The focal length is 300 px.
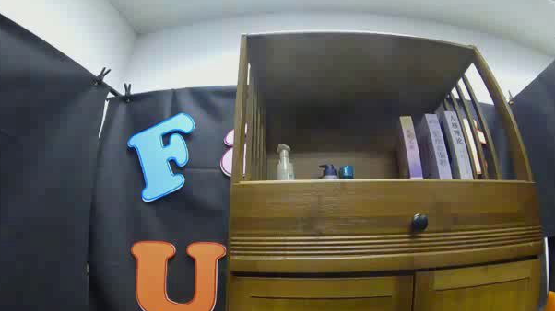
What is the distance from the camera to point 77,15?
4.985ft

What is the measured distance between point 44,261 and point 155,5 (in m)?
2.300

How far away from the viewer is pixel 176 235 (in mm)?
896

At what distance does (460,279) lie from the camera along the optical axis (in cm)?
36.1

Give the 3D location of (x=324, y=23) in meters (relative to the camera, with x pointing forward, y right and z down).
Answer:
(2.050, 0.370, -1.170)

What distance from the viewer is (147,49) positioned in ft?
6.822

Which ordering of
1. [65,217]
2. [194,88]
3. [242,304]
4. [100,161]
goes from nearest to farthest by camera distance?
[242,304] → [65,217] → [100,161] → [194,88]

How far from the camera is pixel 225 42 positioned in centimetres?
200.4

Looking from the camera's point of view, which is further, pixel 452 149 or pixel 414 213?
pixel 452 149

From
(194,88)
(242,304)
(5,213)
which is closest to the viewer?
(242,304)

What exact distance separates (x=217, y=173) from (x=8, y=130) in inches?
28.28

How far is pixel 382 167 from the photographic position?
88.3 cm

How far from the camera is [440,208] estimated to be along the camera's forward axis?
0.411 m

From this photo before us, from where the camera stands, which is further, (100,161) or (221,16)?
(221,16)

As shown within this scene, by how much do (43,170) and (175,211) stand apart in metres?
0.474

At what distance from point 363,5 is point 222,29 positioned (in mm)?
1138

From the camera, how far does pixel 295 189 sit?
0.442 metres

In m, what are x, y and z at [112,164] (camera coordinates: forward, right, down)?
(0.980, -0.608, 0.013)

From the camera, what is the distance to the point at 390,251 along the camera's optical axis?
1.264ft

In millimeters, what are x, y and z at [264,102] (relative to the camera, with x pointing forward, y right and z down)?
(898, -38, -187)

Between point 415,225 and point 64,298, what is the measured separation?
950mm

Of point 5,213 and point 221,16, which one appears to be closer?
point 5,213

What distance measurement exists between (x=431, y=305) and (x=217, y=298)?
674 millimetres
